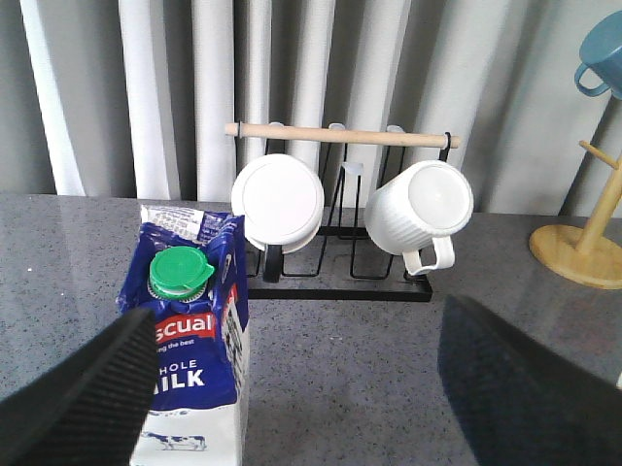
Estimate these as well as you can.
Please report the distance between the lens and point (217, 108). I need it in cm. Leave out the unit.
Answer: 60.4
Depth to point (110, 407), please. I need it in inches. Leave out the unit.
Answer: 3.2
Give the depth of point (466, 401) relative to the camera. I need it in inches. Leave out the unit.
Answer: 3.7
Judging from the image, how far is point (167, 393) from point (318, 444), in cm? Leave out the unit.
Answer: 16.6
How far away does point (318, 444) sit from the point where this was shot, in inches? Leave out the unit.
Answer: 15.2
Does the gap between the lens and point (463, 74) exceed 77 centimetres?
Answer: Nope
